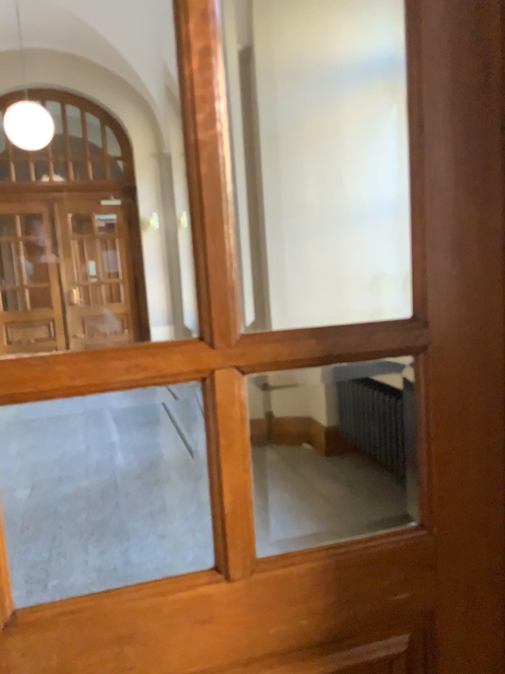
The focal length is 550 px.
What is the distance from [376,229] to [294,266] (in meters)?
0.72

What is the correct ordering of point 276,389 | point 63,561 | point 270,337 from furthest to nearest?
point 276,389, point 63,561, point 270,337

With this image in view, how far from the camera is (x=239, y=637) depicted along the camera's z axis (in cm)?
89

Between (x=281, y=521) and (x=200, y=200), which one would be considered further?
(x=281, y=521)

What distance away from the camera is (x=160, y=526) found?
331 centimetres

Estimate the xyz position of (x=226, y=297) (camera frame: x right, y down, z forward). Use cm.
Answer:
(-4, -5, 83)

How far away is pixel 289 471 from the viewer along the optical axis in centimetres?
402

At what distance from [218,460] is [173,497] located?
298 cm

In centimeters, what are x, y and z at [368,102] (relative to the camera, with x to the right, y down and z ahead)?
(91, -176, 427)

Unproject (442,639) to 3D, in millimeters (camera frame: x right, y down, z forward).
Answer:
(355, 577, 1022)

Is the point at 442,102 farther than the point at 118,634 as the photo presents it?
Yes

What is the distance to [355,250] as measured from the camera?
447 cm

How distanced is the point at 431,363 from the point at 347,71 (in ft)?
12.9

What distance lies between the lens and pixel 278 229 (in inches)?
178

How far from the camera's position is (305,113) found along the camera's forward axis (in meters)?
4.37

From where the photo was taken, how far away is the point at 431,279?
0.93 m

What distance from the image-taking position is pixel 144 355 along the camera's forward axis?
82 centimetres

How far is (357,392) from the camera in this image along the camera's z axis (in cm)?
390

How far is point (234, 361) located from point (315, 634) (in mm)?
497

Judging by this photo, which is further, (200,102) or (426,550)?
(426,550)

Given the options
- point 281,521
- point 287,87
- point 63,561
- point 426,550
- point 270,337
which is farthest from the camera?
point 287,87

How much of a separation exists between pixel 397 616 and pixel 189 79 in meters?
0.97

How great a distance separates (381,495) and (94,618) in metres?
2.98
